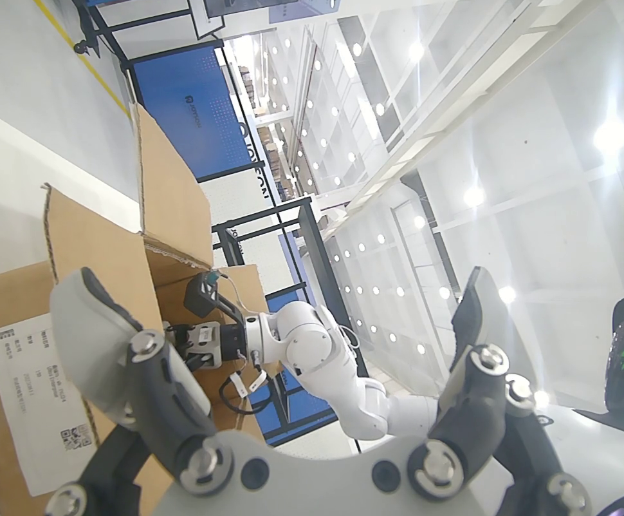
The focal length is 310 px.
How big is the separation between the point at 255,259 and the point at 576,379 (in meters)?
5.407

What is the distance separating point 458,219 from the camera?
5609mm

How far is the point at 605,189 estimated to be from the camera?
3.800 metres

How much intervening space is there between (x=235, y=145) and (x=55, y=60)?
164.2 centimetres

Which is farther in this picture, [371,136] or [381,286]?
[381,286]

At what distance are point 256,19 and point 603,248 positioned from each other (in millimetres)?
5120

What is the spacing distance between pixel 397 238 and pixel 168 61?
16.997ft

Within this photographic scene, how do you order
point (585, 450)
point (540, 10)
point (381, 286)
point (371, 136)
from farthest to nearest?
point (381, 286)
point (371, 136)
point (540, 10)
point (585, 450)

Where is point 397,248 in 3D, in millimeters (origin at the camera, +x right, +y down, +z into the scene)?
(1908, -214, 6802)

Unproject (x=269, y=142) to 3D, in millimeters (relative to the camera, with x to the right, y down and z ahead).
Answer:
(-850, -2289, 6126)

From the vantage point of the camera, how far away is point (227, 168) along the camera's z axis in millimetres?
3260

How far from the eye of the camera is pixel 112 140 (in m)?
2.415

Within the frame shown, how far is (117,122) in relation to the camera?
264.2cm

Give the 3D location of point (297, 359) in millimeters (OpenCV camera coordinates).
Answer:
(-22, 152, 465)

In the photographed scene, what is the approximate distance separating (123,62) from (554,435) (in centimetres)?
419.1

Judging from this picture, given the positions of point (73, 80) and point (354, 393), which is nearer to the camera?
point (354, 393)

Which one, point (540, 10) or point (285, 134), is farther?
point (285, 134)

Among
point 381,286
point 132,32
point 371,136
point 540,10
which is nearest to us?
point 132,32

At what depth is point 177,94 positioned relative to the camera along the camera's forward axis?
3.215 meters

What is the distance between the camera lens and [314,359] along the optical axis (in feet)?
1.540

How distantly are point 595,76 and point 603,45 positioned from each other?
1.209ft

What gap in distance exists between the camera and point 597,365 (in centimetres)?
431.1

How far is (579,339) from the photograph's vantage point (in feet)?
14.697
